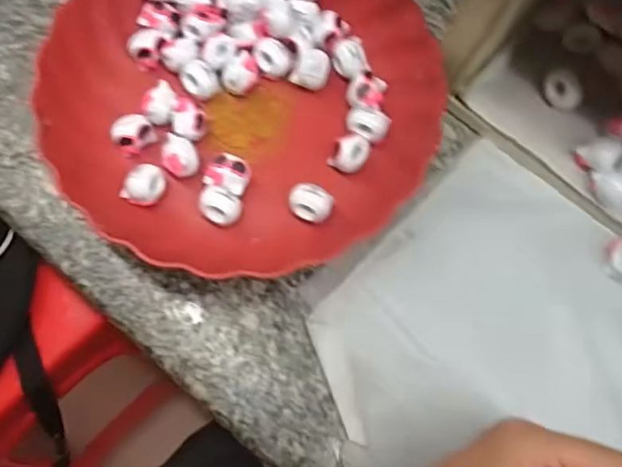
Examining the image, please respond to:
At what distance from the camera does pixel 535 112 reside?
0.361 metres

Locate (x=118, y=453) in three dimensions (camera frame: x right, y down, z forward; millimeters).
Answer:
(-303, 344, 850)

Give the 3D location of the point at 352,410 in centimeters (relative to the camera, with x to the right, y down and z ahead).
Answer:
(2.3, 9.9, 31.5)

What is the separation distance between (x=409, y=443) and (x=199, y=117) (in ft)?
0.750

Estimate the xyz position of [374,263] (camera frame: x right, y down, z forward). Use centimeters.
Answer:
(3.8, 1.8, 34.0)

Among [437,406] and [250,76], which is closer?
[437,406]

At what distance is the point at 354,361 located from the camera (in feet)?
1.059

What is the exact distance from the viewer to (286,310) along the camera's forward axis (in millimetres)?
330

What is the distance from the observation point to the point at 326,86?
14.58 inches

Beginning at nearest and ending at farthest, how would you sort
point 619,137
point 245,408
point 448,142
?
point 245,408
point 619,137
point 448,142

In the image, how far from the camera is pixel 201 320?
1.064ft

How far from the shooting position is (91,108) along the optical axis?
341mm

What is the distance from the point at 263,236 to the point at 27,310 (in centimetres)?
35.1

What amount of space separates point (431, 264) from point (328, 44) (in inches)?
6.44

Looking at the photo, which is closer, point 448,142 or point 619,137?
point 619,137

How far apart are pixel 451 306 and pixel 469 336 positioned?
2.0 centimetres

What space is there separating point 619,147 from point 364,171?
14.9 cm

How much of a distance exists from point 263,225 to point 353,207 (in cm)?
5.8

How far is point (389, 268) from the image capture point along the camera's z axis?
342 millimetres

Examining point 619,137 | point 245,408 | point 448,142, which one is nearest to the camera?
point 245,408

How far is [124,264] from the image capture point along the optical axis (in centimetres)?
33.1

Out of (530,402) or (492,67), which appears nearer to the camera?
(530,402)

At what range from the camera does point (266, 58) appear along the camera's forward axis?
1.184 ft
